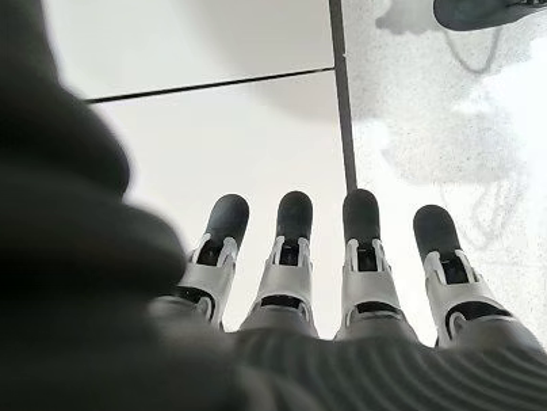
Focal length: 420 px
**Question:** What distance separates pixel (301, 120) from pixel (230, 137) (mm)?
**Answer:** 135 mm

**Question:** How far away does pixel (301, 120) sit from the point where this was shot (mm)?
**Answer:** 504 mm

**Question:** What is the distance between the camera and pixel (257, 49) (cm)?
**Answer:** 43.1 cm

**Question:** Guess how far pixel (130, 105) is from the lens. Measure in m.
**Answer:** 0.306 m

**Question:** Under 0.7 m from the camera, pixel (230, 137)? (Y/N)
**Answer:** Y

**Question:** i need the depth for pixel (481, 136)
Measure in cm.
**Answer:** 53.4 cm

